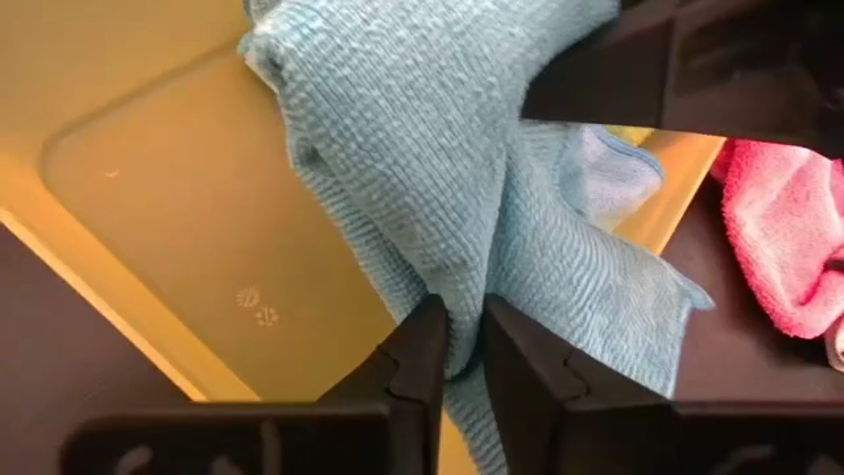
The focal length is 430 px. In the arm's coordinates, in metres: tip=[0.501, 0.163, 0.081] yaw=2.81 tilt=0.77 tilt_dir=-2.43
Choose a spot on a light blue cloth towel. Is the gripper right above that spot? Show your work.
Light blue cloth towel: pixel (435, 172)
Going straight down, the gripper lands at: (368, 338)
Offset right in the image ≈ -0.017 m (measured in the arm's xy plane; from this camera angle, the point appears right of the landing spot)
Offset up in the image ≈ 0.030 m
Image right, in the arm's axes = (cos(yaw), sin(yaw)) = (cos(2.81), sin(2.81)) = (-0.946, 0.326)
Image up, in the arm's axes = (-sin(yaw), cos(yaw)) = (-0.326, -0.946)
Move = offset right × image right + offset up × image up = -0.017 × (-0.946, 0.326) + 0.030 × (-0.326, -0.946) = (0.006, -0.034) m
New position = tip + move = (0.501, 0.163) + (0.006, -0.034) = (0.507, 0.129) m
Distance to move = √(0.006² + (-0.034)²) = 0.035 m
Lined up (within 0.02 m)? 0.035 ≥ 0.02, so no
